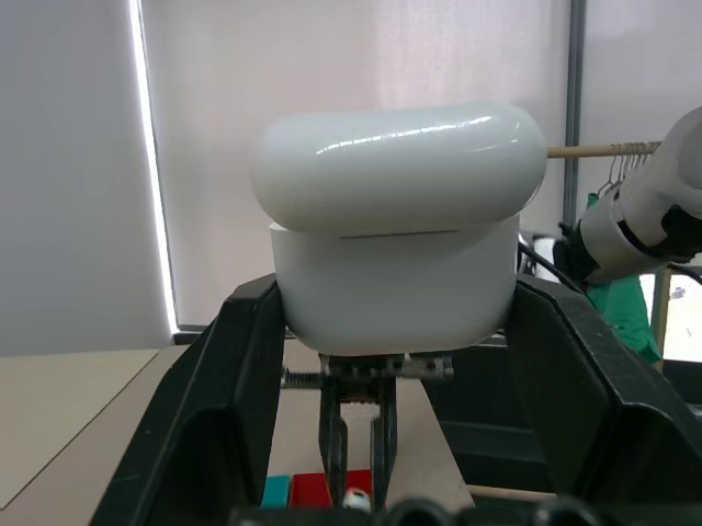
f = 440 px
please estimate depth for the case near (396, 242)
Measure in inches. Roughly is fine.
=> 3
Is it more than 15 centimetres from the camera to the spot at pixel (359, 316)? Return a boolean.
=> False
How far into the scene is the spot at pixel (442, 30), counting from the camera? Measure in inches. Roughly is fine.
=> 38
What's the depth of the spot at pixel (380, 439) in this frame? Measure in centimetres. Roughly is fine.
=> 24
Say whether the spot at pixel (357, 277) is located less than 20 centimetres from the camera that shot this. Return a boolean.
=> True
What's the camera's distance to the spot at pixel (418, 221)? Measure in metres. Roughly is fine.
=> 0.08
